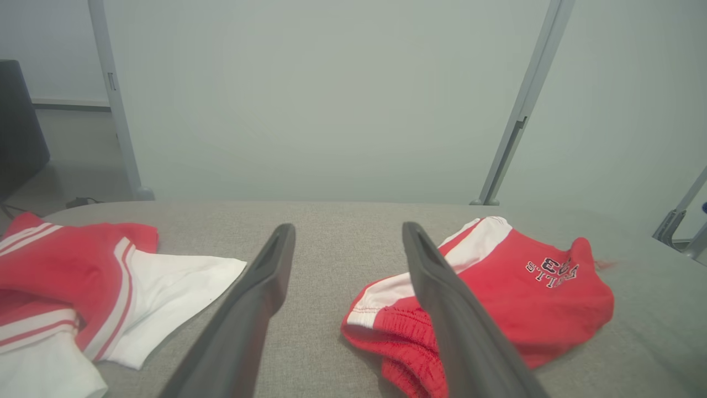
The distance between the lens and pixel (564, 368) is 21.5 cm.
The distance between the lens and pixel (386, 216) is 41.8 cm.
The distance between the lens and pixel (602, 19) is 62.5 cm.
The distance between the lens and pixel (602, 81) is 70.8 cm.
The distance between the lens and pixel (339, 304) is 24.5 cm.
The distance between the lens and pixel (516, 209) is 50.8 cm.
